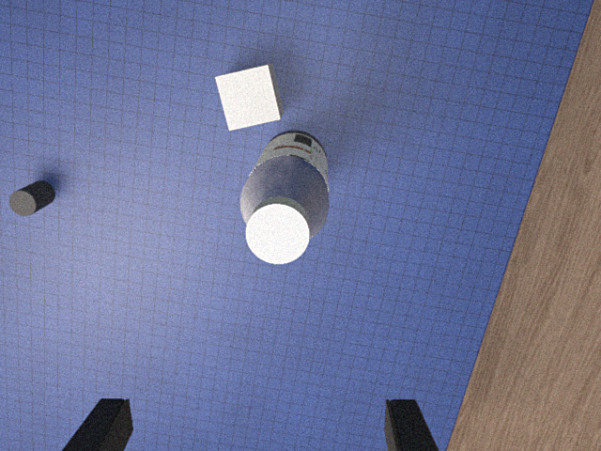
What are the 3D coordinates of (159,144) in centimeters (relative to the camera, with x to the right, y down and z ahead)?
(-10.8, -6.2, 39.0)

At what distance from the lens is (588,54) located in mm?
940

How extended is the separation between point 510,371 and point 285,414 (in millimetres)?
870

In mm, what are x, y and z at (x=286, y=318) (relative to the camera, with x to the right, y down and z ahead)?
(-12, 79, 436)

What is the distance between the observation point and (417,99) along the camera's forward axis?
372mm

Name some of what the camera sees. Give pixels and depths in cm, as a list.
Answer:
- cap (32,198): 37.8 cm
- bottle (285,196): 25.6 cm
- cube (250,97): 34.1 cm

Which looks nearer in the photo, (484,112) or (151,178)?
(484,112)

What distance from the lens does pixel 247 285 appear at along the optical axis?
1.400 feet

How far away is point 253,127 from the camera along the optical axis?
0.383 meters

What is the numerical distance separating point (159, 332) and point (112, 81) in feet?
0.690

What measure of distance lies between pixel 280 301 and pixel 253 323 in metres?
0.032

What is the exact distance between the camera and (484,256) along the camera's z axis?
1.346 feet

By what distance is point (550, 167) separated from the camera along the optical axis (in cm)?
101.1

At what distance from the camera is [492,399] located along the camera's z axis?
47.06 inches

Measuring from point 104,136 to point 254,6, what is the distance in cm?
14.9

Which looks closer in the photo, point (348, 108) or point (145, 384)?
point (348, 108)

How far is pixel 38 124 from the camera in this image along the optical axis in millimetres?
389
